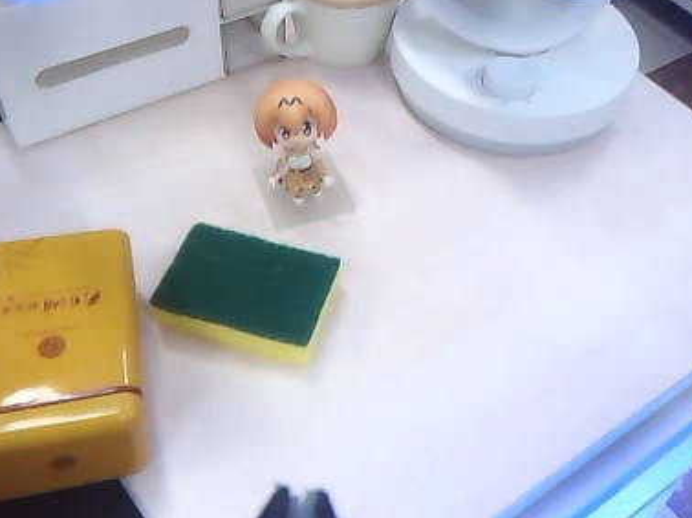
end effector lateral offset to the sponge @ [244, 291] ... Left 8 cm.
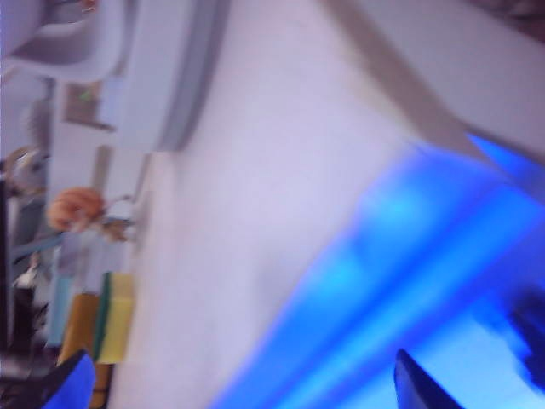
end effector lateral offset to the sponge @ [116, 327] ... Left 17 cm.
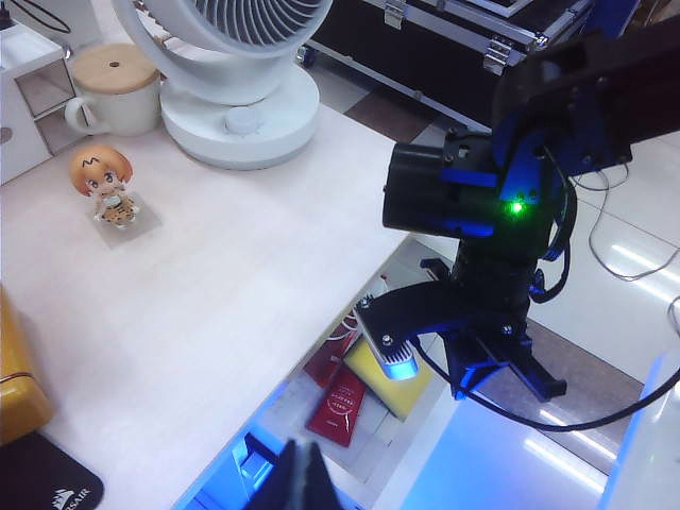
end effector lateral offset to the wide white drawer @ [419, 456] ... Right 7 cm.
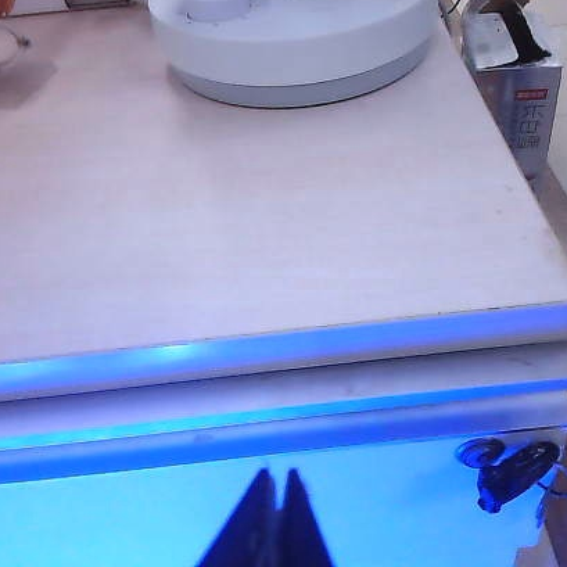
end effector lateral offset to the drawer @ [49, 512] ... Left 13 cm.
